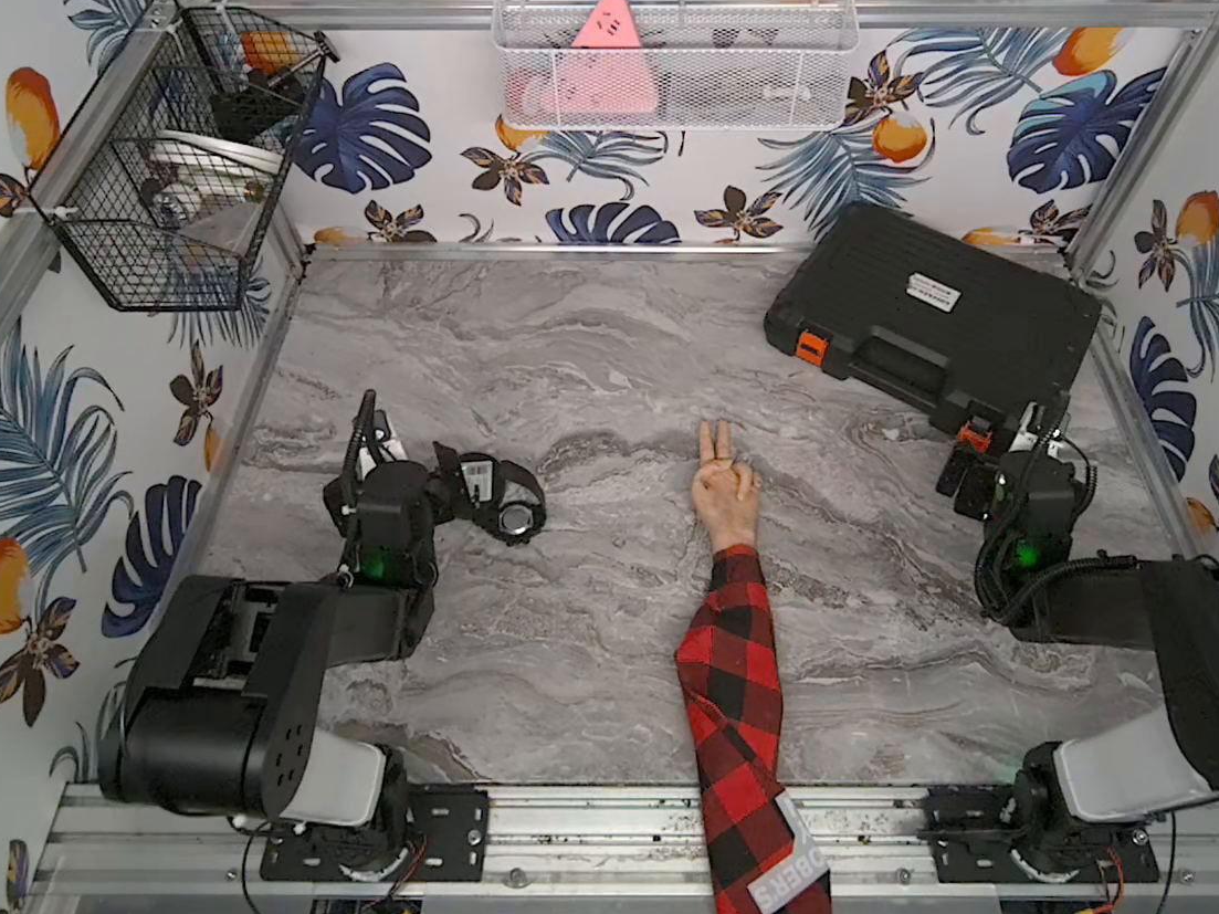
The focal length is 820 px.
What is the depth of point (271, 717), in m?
0.448
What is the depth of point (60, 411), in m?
0.784
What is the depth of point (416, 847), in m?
0.751
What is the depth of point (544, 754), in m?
0.812
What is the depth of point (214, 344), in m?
1.069
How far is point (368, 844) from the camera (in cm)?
69.4
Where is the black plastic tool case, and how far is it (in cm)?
(977, 337), 105.9 cm
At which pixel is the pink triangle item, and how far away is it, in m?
(608, 60), 0.938 m
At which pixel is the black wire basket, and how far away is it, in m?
(157, 191), 0.854 m
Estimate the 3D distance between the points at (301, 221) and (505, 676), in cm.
75.9
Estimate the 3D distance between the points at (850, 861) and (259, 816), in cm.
54.8
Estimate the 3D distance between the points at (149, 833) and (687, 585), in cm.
56.5
